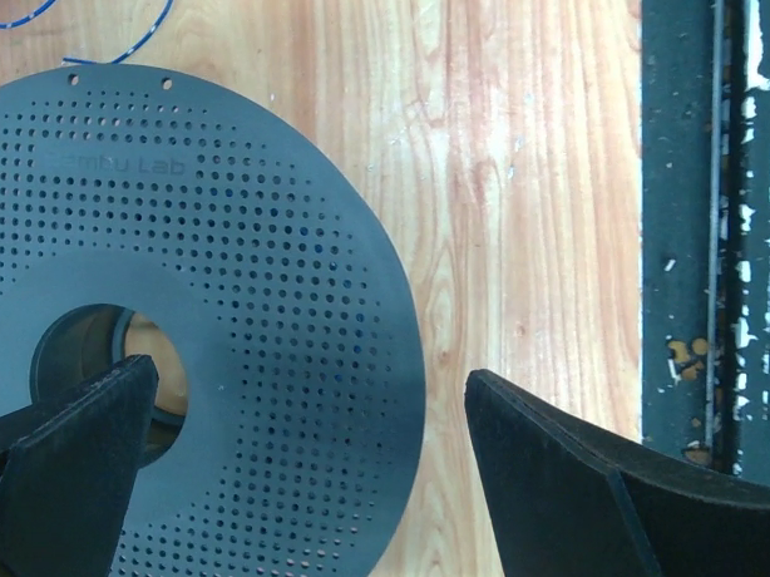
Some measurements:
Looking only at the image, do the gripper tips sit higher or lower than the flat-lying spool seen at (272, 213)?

lower

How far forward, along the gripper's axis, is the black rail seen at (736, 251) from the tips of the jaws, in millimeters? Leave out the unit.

65

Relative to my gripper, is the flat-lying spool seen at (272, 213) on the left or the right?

left

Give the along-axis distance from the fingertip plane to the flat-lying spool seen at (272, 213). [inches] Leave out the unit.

1.6

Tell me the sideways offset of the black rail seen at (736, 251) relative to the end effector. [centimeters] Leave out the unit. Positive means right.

15.7

